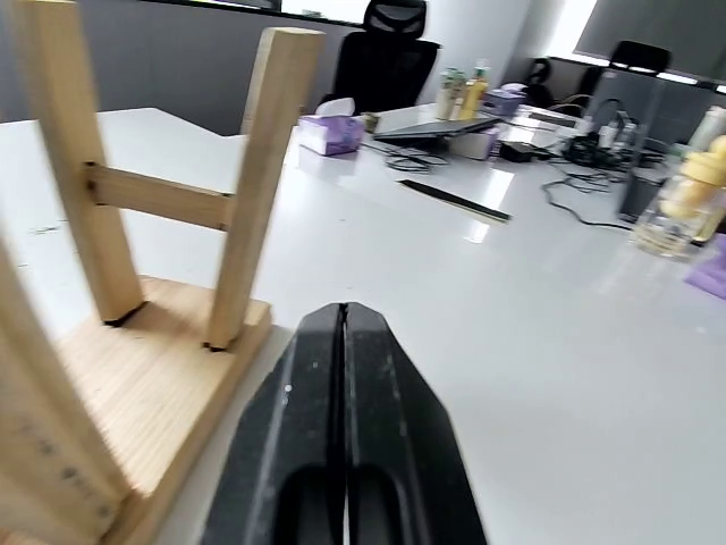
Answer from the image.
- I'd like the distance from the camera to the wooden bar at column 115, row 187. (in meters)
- Around 0.201 meters.
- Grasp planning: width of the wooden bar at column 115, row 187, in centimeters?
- The wooden bar at column 115, row 187: about 2.0 centimeters.
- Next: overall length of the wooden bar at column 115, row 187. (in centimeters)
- It's about 8.4 centimeters long.
